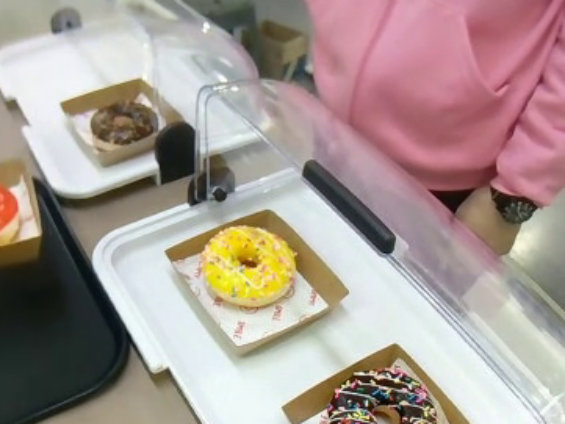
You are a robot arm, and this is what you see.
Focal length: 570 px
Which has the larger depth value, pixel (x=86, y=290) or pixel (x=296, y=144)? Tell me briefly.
Pixel (x=86, y=290) lies farther out.
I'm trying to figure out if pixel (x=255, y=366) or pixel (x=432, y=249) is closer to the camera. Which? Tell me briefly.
Pixel (x=432, y=249) is closer to the camera.
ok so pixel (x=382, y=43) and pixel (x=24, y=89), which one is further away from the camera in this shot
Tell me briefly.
The more distant is pixel (x=24, y=89).
